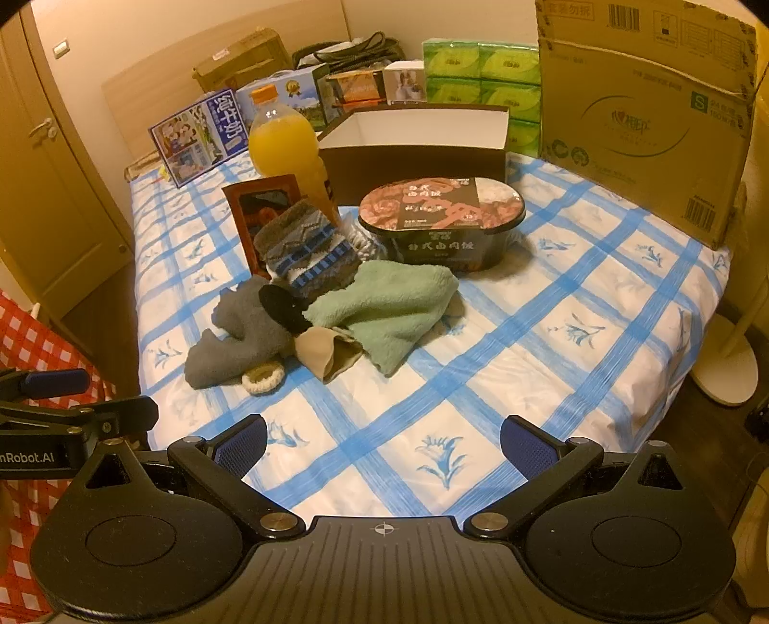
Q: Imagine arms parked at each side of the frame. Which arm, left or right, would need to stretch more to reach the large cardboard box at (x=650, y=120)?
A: left
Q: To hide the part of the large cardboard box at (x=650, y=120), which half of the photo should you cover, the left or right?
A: right
